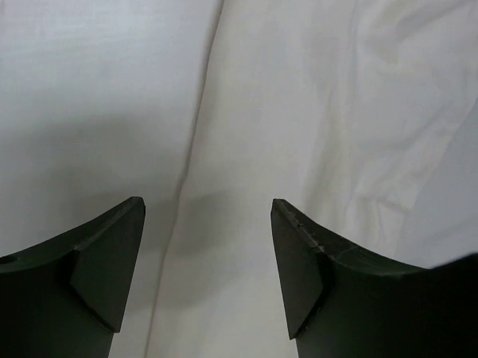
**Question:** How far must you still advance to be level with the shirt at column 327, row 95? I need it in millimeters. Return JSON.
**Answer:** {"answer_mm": 105}

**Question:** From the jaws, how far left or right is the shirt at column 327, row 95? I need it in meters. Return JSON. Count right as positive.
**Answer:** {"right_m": 0.085}

